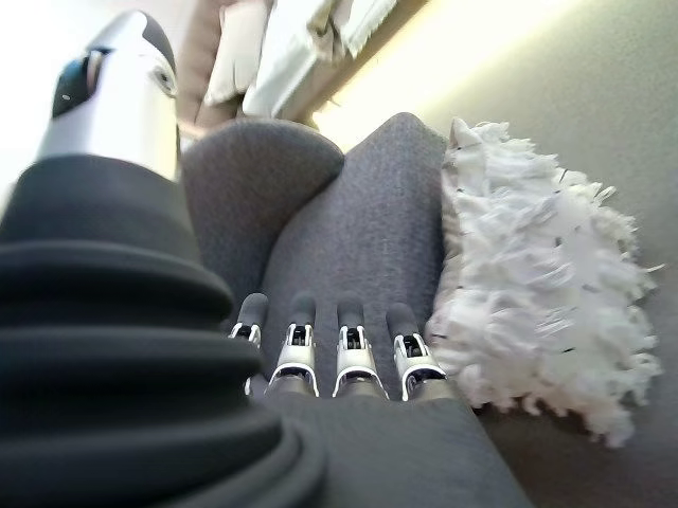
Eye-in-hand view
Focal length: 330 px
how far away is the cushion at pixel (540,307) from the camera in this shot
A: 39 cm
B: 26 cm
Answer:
A
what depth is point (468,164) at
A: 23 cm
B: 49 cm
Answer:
B
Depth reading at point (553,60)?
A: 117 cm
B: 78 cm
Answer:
B
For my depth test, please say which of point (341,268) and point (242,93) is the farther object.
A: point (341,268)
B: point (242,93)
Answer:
B
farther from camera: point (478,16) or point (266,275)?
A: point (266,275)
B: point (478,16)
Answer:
B
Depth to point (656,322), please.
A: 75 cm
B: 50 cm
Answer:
B
